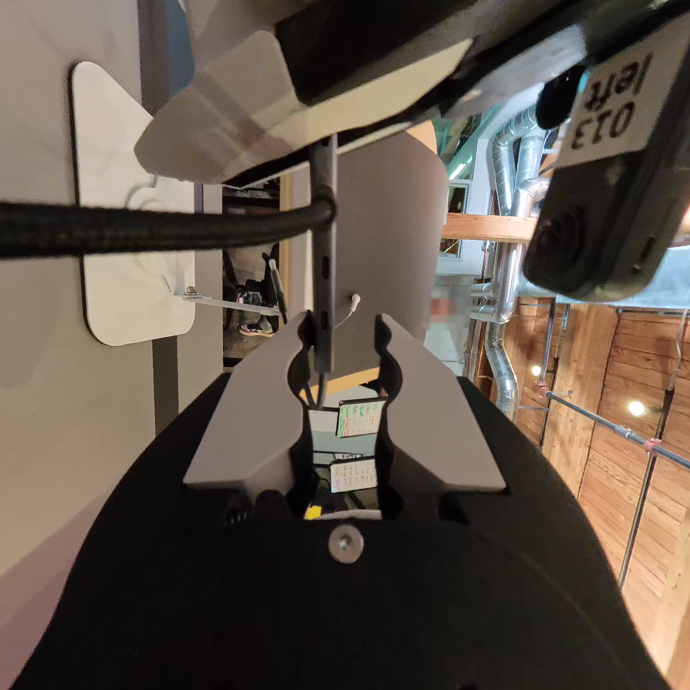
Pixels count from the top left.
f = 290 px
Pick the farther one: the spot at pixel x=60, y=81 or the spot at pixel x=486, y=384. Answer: the spot at pixel x=486, y=384
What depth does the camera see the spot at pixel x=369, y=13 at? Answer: 0.056 m
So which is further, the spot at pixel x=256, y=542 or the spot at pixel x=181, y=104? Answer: the spot at pixel x=181, y=104
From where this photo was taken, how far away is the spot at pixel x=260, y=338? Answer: 3.204 m
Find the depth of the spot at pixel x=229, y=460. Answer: 0.067 m
